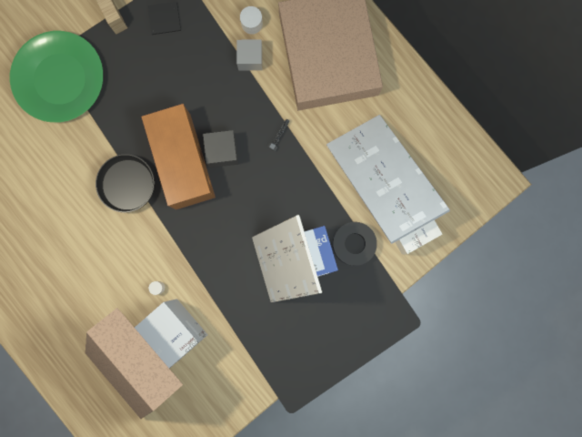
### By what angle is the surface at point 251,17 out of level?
0°

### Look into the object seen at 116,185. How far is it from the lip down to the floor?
0.8 inches

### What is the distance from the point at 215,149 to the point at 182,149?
2.1 inches

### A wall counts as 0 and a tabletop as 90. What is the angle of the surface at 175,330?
90°

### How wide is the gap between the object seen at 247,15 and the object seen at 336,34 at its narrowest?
1.1 inches

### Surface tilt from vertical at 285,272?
22°

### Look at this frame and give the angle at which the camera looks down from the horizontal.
86°

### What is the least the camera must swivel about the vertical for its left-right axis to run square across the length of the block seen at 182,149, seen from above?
14°

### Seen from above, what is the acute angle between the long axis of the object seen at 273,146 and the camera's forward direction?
33°

